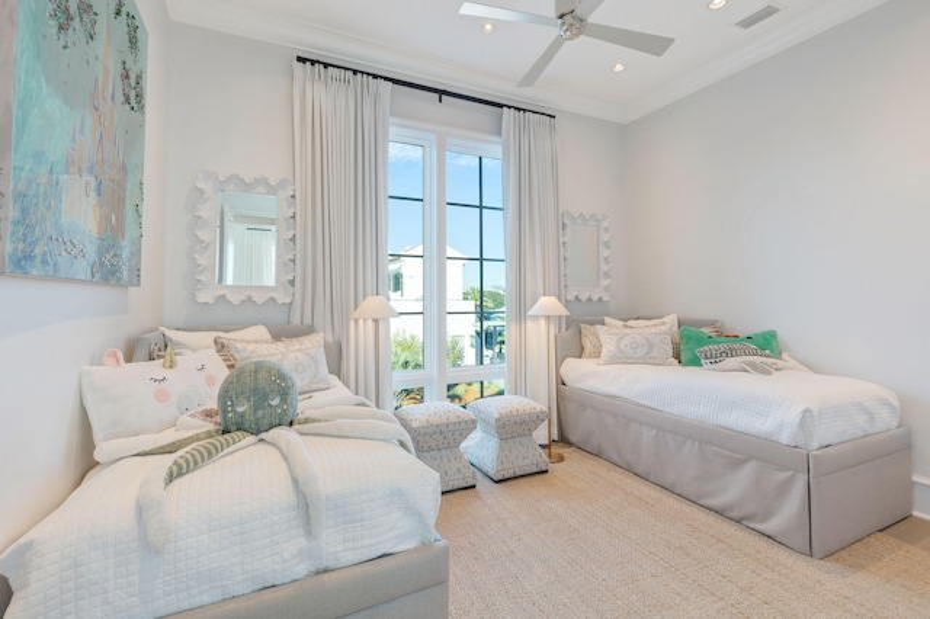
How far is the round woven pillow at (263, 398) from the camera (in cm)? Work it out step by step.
Edges: (216, 397), (298, 397)
Actual size ≈ 28.4 cm
Size in pixels = 298 - 216 = 82 px
Focal length ≈ 420 px
Depth = focal length × actual size / size in pixels = 420 × 28.4 / 82 = 145.5 cm
